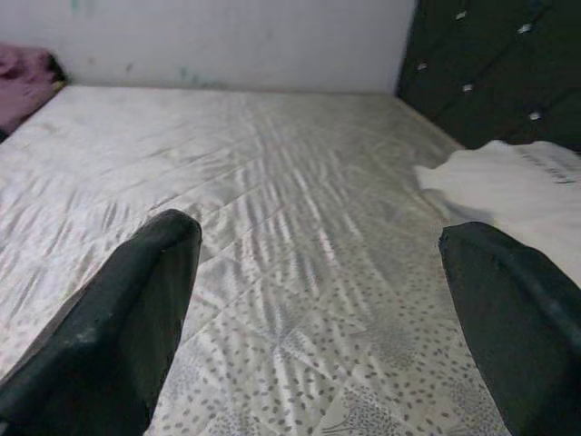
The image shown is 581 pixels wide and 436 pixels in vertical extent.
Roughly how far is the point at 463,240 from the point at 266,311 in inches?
19.43

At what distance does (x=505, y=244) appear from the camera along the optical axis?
81mm

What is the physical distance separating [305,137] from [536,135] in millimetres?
595

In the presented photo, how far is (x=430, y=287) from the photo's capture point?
25.20 inches

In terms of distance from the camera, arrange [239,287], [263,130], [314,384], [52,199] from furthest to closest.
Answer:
[263,130] → [52,199] → [239,287] → [314,384]

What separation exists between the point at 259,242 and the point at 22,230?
1.378 ft

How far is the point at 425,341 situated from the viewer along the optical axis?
54.4 cm

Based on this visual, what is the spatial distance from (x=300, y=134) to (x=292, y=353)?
75.2 centimetres

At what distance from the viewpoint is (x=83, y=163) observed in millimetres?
860

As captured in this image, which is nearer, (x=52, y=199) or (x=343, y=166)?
(x=52, y=199)

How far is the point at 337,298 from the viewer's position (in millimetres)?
595

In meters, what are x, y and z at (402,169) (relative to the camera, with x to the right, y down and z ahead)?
(0.302, -0.120, 1.002)

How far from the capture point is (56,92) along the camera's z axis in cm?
119.0

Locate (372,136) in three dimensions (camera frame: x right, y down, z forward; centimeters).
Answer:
(25.6, -24.2, 116.4)

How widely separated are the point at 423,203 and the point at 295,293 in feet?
1.432

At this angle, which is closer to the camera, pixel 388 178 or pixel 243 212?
pixel 243 212

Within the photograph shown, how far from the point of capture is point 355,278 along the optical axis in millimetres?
637

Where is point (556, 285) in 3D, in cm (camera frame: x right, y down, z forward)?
(4.8, 1.3, 6.7)

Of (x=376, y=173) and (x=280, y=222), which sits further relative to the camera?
(x=376, y=173)

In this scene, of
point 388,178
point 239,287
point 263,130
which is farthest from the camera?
point 263,130

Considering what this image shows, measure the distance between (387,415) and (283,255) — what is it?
305 mm

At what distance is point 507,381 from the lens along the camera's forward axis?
0.075 meters

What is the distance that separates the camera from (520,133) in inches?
37.64
